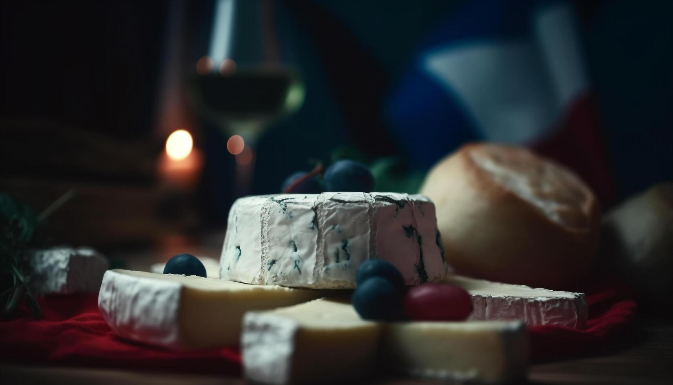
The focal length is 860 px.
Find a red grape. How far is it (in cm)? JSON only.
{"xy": [437, 303], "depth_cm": 34.8}
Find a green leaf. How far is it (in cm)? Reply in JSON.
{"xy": [395, 176], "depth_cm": 55.8}
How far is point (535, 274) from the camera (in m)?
0.475
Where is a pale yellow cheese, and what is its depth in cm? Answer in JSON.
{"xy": [187, 307], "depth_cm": 35.2}
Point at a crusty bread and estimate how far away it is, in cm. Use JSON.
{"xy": [513, 216], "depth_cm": 47.8}
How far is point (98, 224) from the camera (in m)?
0.712
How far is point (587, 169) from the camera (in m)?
0.748
